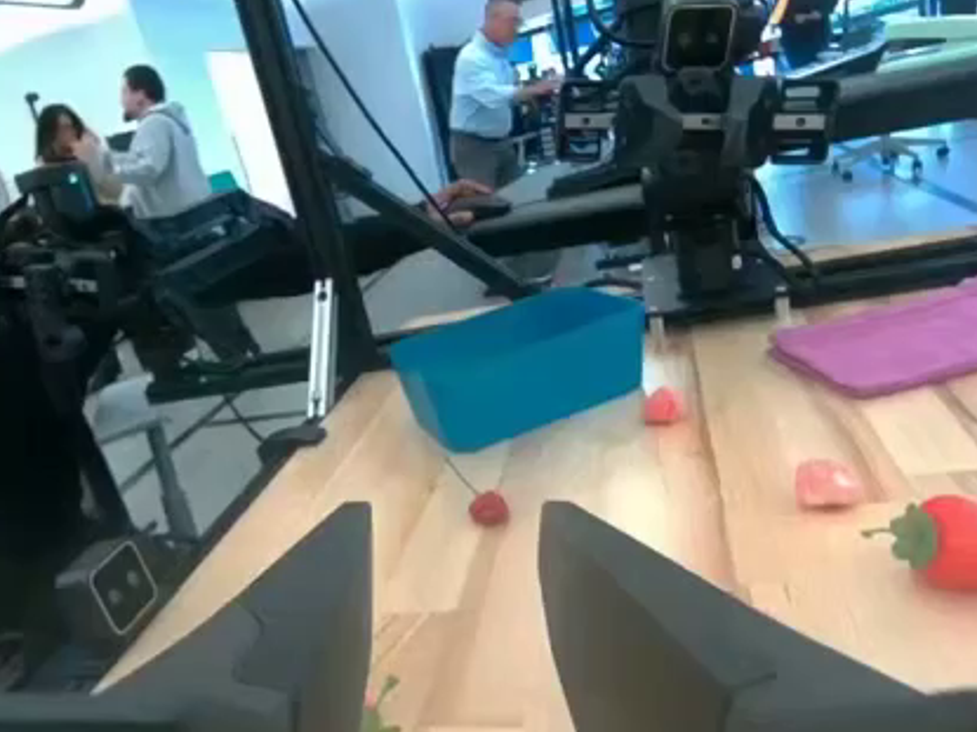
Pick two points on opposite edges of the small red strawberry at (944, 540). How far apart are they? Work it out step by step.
Real span ≈ 3.8 cm
Opposite edges: (944, 497), (944, 587)
Span in the image = 587 - 497 = 90 px
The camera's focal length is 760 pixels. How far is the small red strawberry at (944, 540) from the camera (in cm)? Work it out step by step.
Depth = focal length × real span / span in the image = 760 × 3.8 / 90 = 32.1 cm
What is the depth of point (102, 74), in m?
3.739
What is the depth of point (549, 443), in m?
0.553
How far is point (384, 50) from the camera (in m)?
4.218
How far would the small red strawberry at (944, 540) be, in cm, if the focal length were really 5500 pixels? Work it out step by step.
Depth = focal length × real span / span in the image = 5500 × 3.8 / 90 = 232.2 cm
